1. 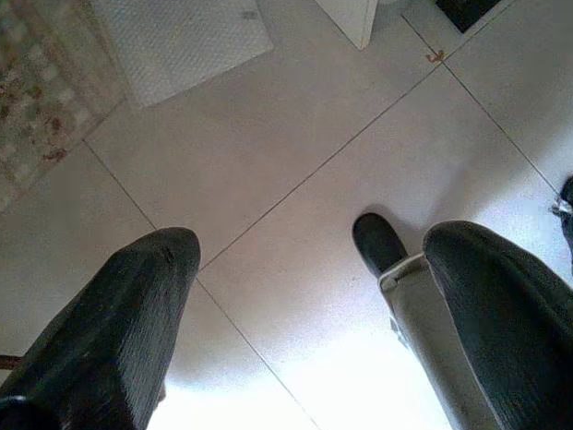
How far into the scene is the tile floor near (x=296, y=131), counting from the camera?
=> 0.661 m
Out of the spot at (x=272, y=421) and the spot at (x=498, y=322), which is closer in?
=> the spot at (x=498, y=322)
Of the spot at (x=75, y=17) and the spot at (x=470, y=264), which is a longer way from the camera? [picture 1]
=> the spot at (x=75, y=17)
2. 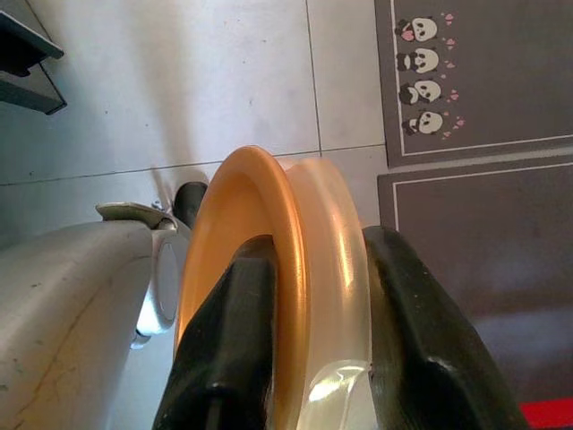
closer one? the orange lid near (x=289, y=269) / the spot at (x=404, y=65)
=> the orange lid near (x=289, y=269)
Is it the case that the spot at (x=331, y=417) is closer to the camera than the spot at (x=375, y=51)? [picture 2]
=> yes
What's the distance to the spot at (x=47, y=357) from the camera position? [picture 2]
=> 0.131 m
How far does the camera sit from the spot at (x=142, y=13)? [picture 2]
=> 0.557 m
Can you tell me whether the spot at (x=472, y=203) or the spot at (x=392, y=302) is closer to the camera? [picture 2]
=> the spot at (x=392, y=302)
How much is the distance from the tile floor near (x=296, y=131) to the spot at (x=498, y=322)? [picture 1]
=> 0.613 m
